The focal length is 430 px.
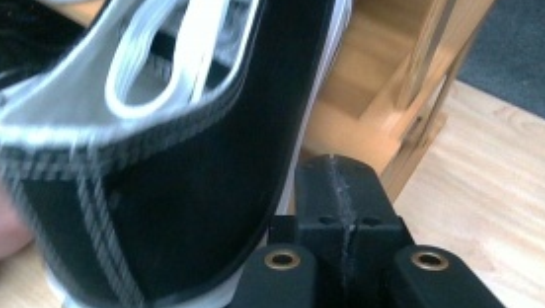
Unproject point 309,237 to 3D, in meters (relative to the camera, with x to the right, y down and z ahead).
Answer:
(0.007, 0.016, 0.080)

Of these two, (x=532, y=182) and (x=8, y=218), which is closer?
(x=8, y=218)

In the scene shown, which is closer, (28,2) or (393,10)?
(393,10)

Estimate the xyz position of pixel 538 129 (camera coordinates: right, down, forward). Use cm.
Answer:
(26.9, -2.5, 42.4)

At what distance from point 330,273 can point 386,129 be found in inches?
4.53

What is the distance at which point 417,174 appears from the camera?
1.287 ft

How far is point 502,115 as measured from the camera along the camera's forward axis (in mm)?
434

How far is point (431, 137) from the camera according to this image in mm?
408

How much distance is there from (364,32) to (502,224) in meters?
0.240

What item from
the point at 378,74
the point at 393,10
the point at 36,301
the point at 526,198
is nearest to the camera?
the point at 378,74

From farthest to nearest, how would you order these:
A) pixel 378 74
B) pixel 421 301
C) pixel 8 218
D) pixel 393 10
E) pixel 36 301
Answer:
pixel 36 301 → pixel 8 218 → pixel 393 10 → pixel 378 74 → pixel 421 301

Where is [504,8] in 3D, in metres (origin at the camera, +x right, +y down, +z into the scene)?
(0.818, -0.511, 1.499)

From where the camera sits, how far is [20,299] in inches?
13.12

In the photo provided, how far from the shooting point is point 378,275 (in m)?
0.080

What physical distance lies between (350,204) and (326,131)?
9.6 cm

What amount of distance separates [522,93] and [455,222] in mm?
1106

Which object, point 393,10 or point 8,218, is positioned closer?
point 393,10

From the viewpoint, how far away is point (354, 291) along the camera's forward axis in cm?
8.0

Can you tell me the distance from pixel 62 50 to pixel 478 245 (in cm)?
36.9

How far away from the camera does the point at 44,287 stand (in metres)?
0.338

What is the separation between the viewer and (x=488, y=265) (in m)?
0.342

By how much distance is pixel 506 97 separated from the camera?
1254 millimetres

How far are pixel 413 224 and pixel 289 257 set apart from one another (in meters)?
0.316
